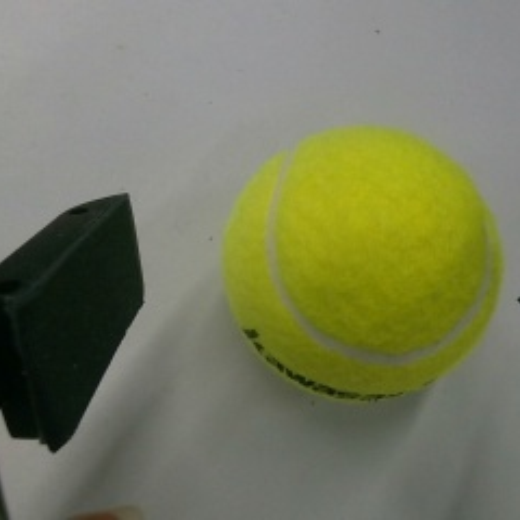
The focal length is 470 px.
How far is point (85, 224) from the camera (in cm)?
8.3
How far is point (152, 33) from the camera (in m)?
0.175
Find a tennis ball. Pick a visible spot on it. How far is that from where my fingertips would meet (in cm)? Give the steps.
Where the fingertips would meet: pixel (328, 239), depth ≈ 10.8 cm
Tennis ball: pixel (362, 254), depth ≈ 8.7 cm
Ahead = object depth - fingertip depth = 8.7 - 10.8 = -2.1 cm
Right of the fingertips ≈ 0.5 cm
Down from the fingertips ≈ 0.4 cm
Total distance = √(ahead² + right² + down²) = √((-2.1)² + 0.5² + 0.4²) = 2.2 cm
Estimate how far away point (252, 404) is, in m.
0.132
